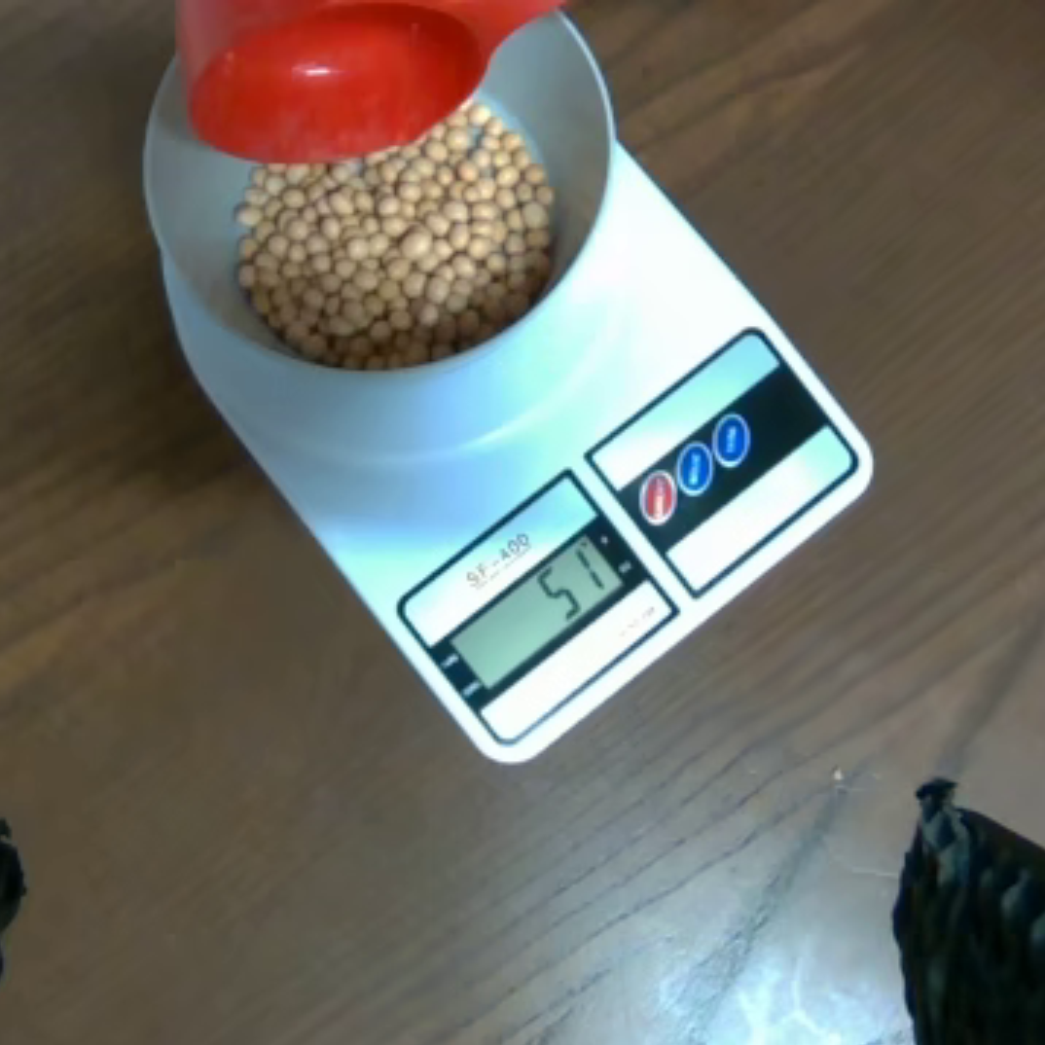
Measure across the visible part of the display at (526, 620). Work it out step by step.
True size: about 5.1 cm
Edges: (472, 665), (604, 559)
Apparent size = sqrt((604 - 472)^2 + (665 - 559)^2) = 169 px
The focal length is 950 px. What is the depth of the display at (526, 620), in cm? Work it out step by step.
Distance from the camera = focal length * true size / apparent size = 950 * 5.1 / 169 = 28.7 cm
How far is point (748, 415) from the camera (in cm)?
29.0
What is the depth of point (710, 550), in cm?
28.7
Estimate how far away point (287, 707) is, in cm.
30.1
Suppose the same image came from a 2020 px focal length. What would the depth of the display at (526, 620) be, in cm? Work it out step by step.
Distance from the camera = focal length * true size / apparent size = 2020 * 5.1 / 169 = 61.0 cm
